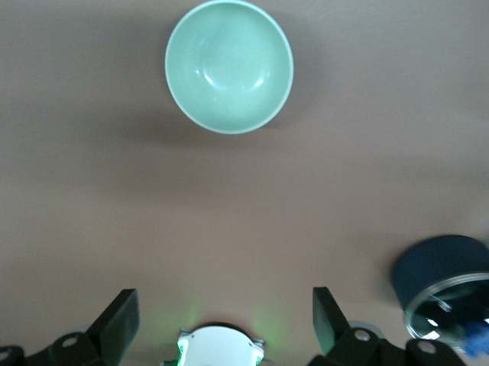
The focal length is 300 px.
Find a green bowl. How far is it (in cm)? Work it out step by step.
Pixel: (230, 62)
Edges: (165, 67), (293, 67)
Size in the image = 293 - 165 = 128 px
Actual size: about 14.0 cm
Depth = focal length * actual size / size in the image = 300 * 14.0 / 128 = 32.8 cm
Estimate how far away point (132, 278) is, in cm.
56.9
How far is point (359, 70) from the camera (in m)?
0.340
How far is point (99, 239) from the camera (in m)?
0.521
